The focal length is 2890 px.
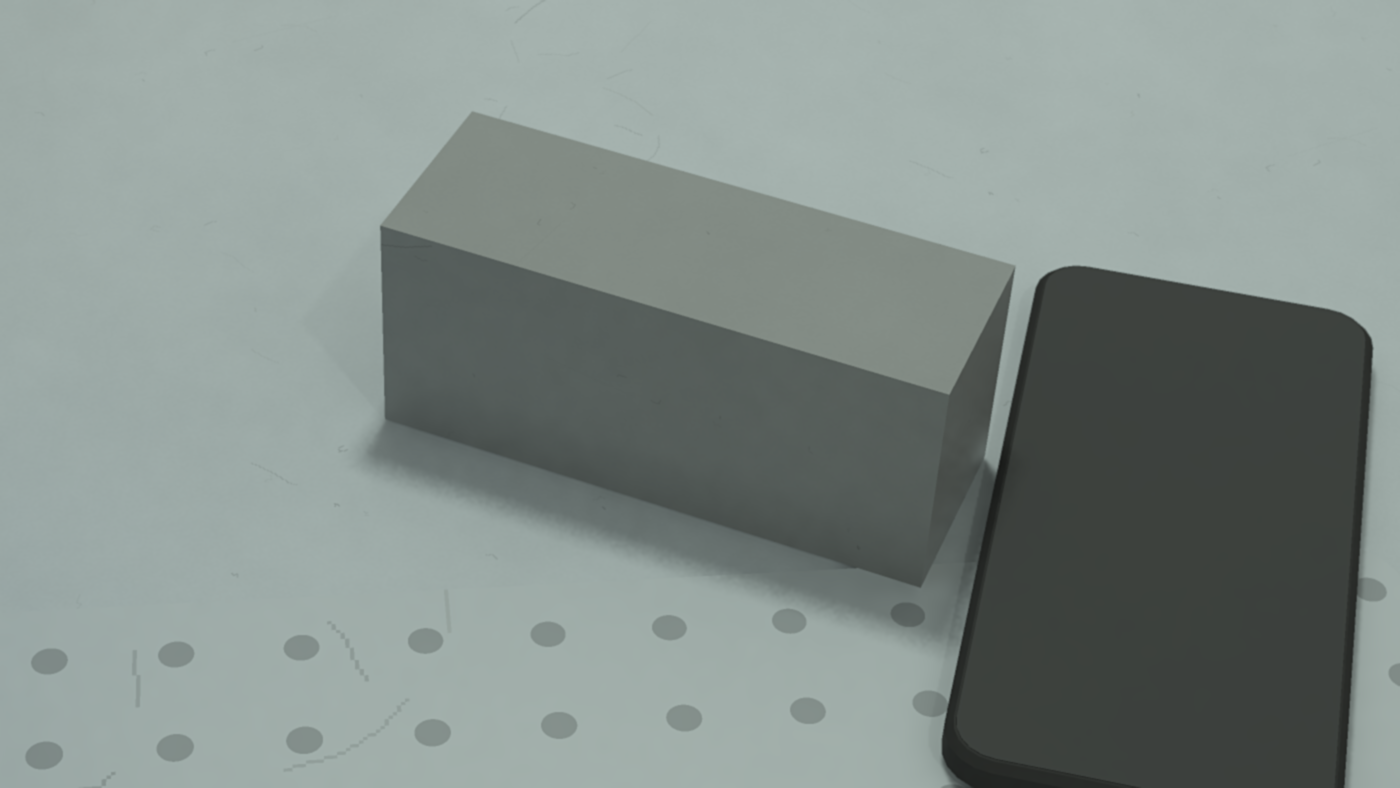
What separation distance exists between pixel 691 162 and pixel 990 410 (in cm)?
11.2

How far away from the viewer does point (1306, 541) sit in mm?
548

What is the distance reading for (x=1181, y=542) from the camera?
546 millimetres

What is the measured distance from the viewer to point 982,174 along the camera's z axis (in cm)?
64.4

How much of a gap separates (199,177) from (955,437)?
0.191 meters

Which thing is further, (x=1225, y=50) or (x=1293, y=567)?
(x=1225, y=50)

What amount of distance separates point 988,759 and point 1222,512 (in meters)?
0.082

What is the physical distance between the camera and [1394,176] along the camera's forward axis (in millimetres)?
652

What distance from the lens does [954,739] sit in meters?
0.506

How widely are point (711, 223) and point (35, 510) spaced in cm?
13.9

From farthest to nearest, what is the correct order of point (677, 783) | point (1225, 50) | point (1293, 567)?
point (1225, 50), point (1293, 567), point (677, 783)

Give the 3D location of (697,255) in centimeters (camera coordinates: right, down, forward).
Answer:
(0.0, -2.6, 53.8)

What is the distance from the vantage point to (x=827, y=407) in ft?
1.723

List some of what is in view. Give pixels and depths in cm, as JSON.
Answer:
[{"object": "phone", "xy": [1168, 545], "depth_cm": 54.5}]

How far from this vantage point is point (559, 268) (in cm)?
53.3

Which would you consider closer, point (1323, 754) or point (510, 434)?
point (1323, 754)

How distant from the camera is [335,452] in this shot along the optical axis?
56.5 centimetres

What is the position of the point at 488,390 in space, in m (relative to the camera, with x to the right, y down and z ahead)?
(-0.041, -0.001, 0.556)
